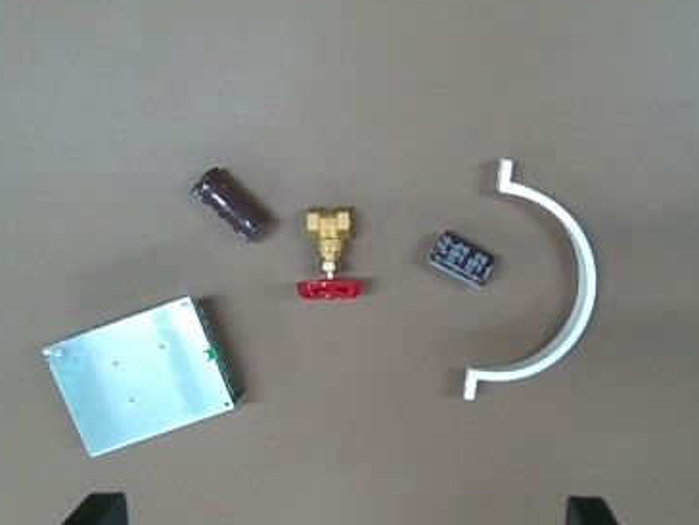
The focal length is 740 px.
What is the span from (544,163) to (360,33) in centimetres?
18.2

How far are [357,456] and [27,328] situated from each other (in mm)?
303

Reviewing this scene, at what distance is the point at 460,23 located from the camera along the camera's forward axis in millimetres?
587

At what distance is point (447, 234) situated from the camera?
0.596 metres

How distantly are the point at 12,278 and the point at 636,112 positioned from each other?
538 mm

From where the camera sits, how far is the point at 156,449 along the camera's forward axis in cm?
65.8

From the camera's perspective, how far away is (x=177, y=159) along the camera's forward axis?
0.618m

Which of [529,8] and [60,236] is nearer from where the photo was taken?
[529,8]

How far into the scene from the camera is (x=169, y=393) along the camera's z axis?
0.608m

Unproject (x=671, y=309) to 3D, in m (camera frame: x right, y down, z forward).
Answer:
(0.271, 0.040, 0.610)

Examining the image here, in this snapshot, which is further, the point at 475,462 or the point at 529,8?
the point at 475,462

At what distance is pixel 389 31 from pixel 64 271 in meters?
0.336

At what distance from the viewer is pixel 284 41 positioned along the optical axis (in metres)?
0.598

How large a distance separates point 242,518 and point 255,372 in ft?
0.440

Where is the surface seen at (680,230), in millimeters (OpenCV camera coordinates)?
(275, -26, 599)

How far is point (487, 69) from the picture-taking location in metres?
0.591

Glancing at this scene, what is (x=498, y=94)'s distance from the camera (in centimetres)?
59.3

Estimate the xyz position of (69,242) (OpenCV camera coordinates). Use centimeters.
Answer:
(-23.3, -1.7, 63.5)

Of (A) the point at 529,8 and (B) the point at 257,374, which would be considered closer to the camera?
(A) the point at 529,8

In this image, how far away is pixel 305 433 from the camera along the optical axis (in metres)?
0.647

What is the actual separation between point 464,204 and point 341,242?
0.347 feet
